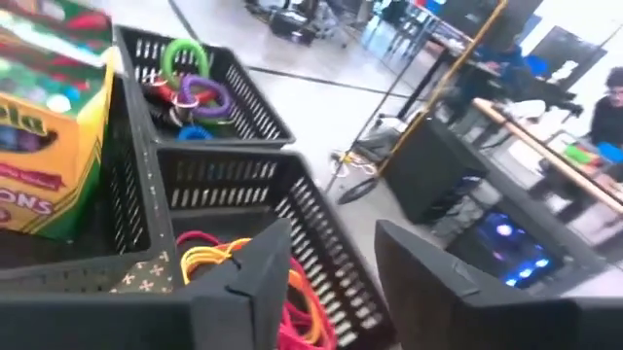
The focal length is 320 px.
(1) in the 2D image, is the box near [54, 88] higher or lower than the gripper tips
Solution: In the 2D image, the box near [54, 88] appears higher than the gripper tips.
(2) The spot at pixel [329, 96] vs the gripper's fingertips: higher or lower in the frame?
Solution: The spot at pixel [329, 96] is higher in the frame.
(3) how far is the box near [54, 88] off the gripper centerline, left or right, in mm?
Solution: Seen from the wrist camera, the box near [54, 88] is offset from the fingertips by 108 mm left.
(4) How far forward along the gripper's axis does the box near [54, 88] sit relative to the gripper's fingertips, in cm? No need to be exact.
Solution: Along where the gripper points, the separation between its tips and the box near [54, 88] is 3 cm.
